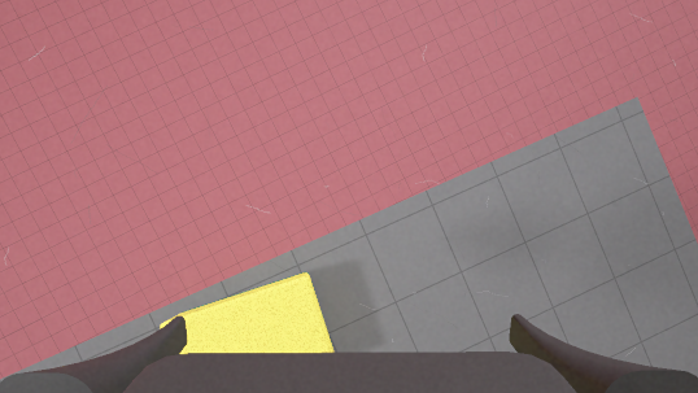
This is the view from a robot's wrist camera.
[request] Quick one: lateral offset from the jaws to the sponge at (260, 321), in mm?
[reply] 50 to the left
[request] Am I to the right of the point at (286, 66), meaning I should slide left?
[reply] yes
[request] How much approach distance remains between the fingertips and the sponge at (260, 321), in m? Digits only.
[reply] 0.093
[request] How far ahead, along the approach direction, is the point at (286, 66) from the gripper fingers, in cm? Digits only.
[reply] 17.8
